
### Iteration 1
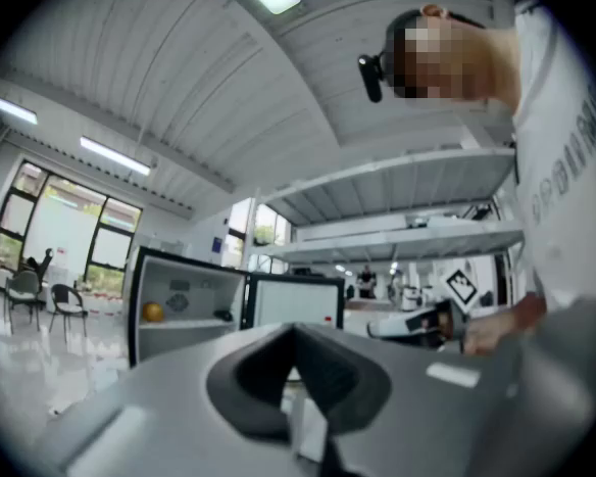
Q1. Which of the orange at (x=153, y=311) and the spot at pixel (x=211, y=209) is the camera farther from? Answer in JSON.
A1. {"answer": "spot at pixel (x=211, y=209)"}


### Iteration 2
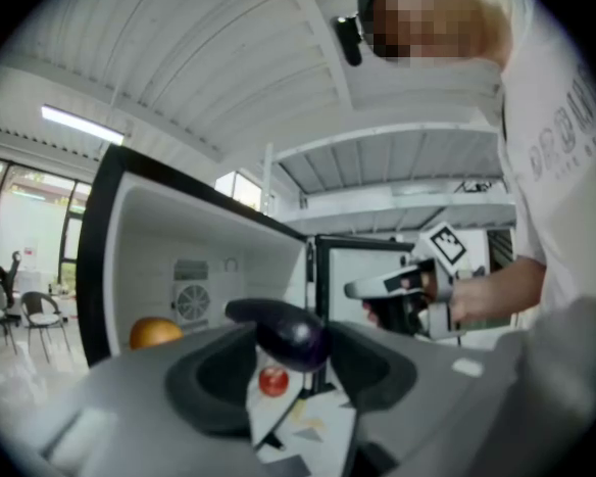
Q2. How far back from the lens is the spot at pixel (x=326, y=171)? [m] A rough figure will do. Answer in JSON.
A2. {"answer_m": 1.1}

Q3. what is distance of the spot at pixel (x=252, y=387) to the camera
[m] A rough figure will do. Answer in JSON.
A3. {"answer_m": 0.3}

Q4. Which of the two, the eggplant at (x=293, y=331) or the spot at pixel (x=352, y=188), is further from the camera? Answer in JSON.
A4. {"answer": "spot at pixel (x=352, y=188)"}

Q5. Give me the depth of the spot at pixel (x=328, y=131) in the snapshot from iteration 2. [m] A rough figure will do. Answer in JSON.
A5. {"answer_m": 1.6}

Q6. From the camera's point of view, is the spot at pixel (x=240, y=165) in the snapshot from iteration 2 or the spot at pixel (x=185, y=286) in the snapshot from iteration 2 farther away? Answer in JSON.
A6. {"answer": "spot at pixel (x=240, y=165) in the snapshot from iteration 2"}

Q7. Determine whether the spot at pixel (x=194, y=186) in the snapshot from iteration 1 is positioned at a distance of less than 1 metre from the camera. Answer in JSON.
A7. {"answer": false}

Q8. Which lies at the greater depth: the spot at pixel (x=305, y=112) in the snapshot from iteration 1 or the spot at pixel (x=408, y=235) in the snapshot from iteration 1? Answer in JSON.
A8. {"answer": "spot at pixel (x=305, y=112) in the snapshot from iteration 1"}

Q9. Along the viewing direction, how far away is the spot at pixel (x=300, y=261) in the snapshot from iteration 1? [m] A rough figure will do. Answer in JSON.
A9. {"answer_m": 1.4}

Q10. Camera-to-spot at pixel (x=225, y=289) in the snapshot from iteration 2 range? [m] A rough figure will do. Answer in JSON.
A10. {"answer_m": 0.4}

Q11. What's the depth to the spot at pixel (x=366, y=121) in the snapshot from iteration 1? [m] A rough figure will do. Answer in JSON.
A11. {"answer_m": 1.3}

